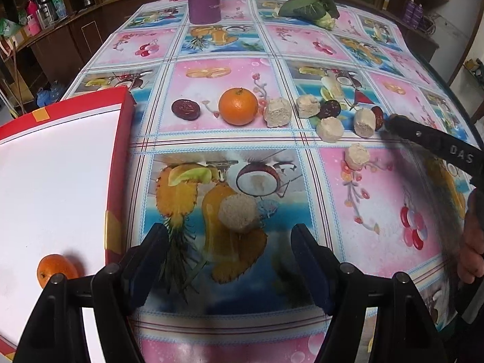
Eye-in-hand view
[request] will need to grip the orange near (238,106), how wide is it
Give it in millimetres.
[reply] 36
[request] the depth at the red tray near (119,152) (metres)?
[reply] 0.147
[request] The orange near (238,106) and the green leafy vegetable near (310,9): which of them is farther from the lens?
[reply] green leafy vegetable
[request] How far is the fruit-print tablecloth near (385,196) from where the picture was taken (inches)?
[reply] 6.0
